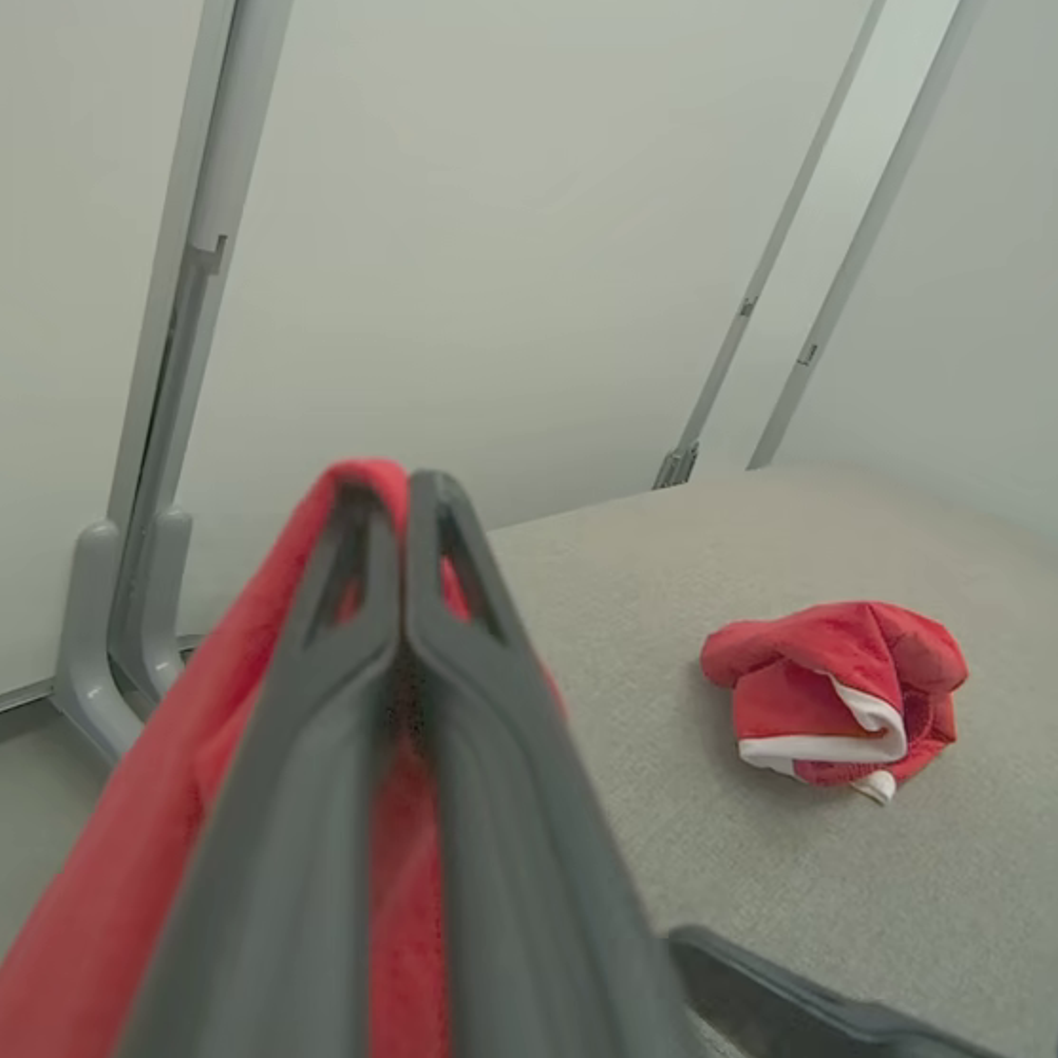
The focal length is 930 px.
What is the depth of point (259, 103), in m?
0.734
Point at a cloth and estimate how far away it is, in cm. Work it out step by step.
Location: (844, 673)
Edges: (804, 779), (853, 603)
Apparent size = sqrt((853 - 804)^2 + (779 - 603)^2) = 183 px
Physical size: about 9.9 cm
Distance from the camera = focal length * physical size / apparent size = 930 * 9.9 / 183 = 50.3 cm
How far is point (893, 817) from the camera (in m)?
0.525
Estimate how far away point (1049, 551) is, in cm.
118.1
